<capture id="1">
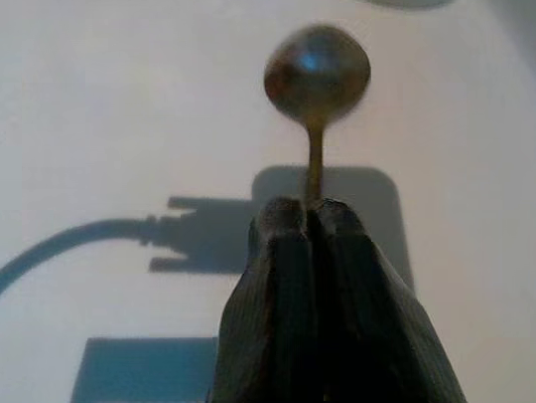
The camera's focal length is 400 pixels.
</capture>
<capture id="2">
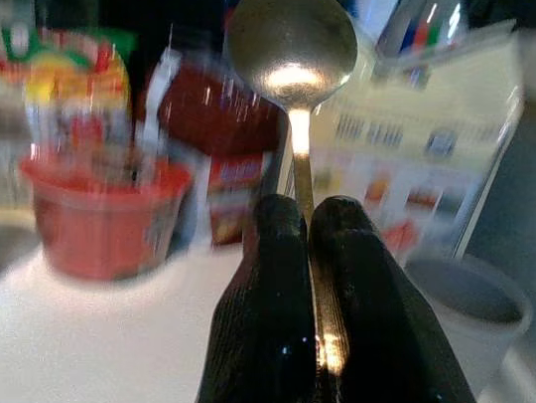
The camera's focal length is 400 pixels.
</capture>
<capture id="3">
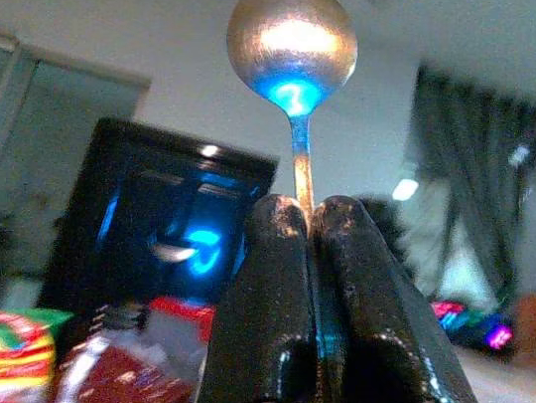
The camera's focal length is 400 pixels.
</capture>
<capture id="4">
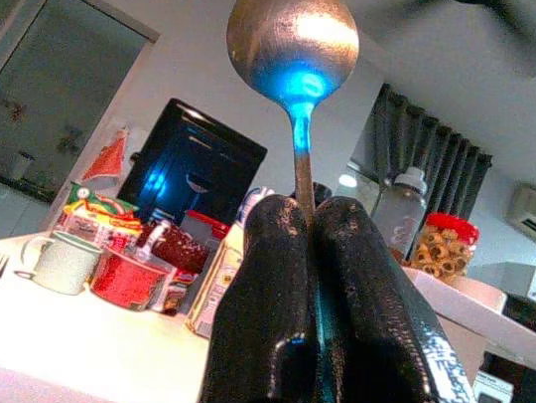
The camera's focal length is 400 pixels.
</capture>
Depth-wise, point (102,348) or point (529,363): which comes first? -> Point (102,348)
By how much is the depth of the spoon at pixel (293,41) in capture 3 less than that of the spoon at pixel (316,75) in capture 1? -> 3.2 cm
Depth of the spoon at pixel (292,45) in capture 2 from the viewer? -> Approximately 12.8 cm
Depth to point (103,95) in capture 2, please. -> Approximately 37.9 cm
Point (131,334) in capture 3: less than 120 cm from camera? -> Yes
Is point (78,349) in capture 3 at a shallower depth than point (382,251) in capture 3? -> No
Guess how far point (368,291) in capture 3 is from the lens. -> Approximately 6.2 cm
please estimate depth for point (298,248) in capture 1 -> Approximately 7.4 cm
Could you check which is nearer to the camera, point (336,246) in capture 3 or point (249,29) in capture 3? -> Point (336,246) in capture 3
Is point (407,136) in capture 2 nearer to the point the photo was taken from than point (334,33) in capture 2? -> No
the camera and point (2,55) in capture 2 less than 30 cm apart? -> No
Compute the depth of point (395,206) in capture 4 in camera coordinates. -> Approximately 85.0 cm
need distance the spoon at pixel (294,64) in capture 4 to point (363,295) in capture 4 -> Approximately 8.3 cm
